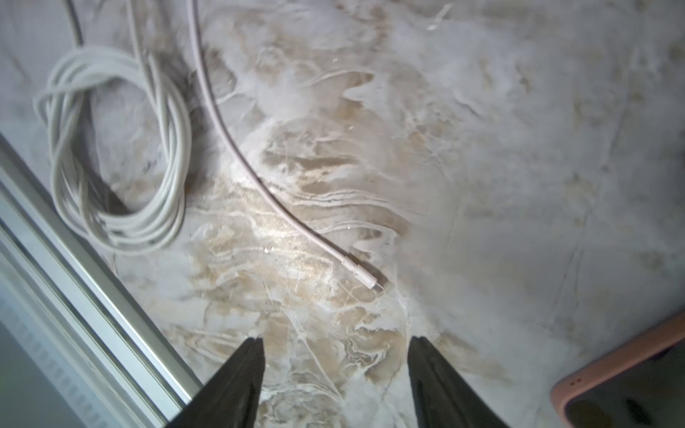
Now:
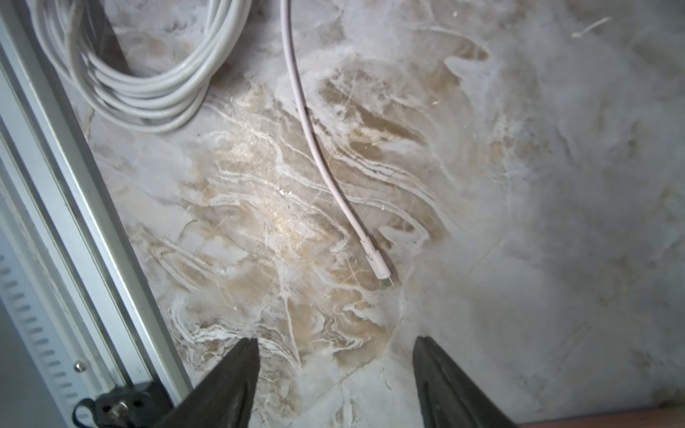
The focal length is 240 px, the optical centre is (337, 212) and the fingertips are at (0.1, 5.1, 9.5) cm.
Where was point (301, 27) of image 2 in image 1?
[232, 123]
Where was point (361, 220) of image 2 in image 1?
[336, 245]
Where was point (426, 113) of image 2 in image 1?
[348, 139]
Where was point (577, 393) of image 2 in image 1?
[608, 319]
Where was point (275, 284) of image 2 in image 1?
[291, 330]
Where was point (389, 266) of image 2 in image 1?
[374, 273]
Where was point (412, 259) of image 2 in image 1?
[392, 258]
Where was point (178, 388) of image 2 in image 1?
out of view
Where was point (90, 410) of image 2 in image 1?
out of view
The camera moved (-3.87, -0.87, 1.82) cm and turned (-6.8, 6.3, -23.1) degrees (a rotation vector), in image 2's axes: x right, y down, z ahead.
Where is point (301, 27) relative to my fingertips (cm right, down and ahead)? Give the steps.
Same point in image 1: (232, 123)
Lens distortion: small
With the camera's turn undone = (232, 123) rotated by (6.8, -6.3, 23.1) degrees = (247, 40)
Parallax in x = 247 − 301 = -54 px
Pixels from centre = 247 − 337 = -90 px
Depth = (focal length × move right − pixels from centre × move ahead) ÷ parallax = (240 × (-3.87) − (-90) × 1.82) ÷ (-54) = (-928.8 − (-163.8)) ÷ (-54) = -765 ÷ (-54) = 14.2 cm
Right of the camera ≈ -2.1 cm
Down from the camera ≈ -10.2 cm
Offset = (right, down, depth) − fingertips = (-2.1, -10.2, 14.2) − (0.1, 5.1, 9.5) = (-2.2, -15.3, 4.7) cm
Would the fingertips close on that exact spot? no
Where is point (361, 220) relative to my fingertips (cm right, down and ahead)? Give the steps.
Same point in image 1: (336, 245)
Lens distortion: small
With the camera's turn undone = (336, 245) rotated by (6.8, -6.3, 23.1) degrees = (303, 209)
Parallax in x = 303 − 361 = -58 px
Pixels from centre = 303 − 337 = -34 px
Depth = (focal length × move right − pixels from centre × move ahead) ÷ parallax = (240 × (-3.87) − (-34) × 1.82) ÷ (-58) = (-928.8 − (-61.88)) ÷ (-58) = -866.92 ÷ (-58) = 14.9 cm
Right of the camera = (x − centre x) × depth ÷ focal length = (361 − 337) × 14.9 ÷ 240 = 1.5 cm
Down from the camera = (y − centre y) × depth ÷ focal length = (220 − 212) × 14.9 ÷ 240 = 0.5 cm
Offset = (right, down, depth) − fingertips = (1.5, 0.5, 14.9) − (0.1, 5.1, 9.5) = (1.4, -4.6, 5.4) cm
Would the fingertips close on that exact spot? no
